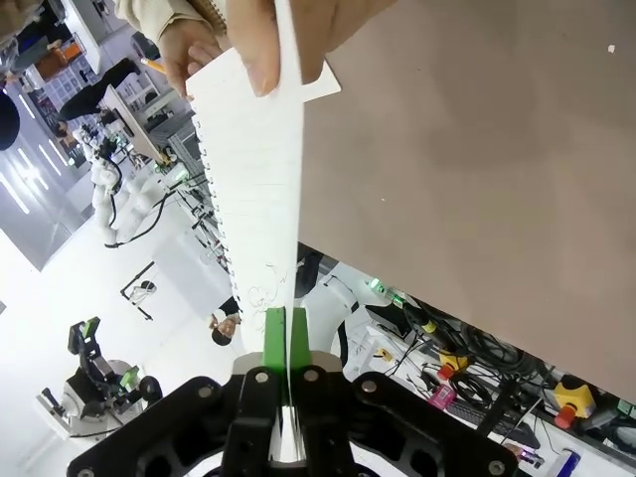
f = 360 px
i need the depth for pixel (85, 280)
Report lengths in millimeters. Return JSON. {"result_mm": 2525}
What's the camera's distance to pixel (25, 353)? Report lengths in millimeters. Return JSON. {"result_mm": 2356}
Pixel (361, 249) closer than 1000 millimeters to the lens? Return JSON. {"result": true}
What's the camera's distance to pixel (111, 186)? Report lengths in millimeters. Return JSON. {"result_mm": 2111}
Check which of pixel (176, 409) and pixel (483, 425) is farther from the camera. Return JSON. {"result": "pixel (483, 425)"}
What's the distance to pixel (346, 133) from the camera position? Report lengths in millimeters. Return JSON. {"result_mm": 397}
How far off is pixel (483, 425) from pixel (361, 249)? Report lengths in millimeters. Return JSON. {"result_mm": 441}
